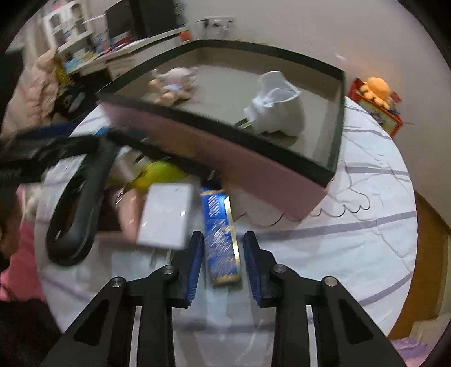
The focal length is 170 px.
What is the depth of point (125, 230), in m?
0.11
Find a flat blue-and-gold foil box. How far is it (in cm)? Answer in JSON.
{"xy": [221, 234], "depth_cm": 11.3}
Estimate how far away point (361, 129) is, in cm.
17.4
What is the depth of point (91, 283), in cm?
10.2
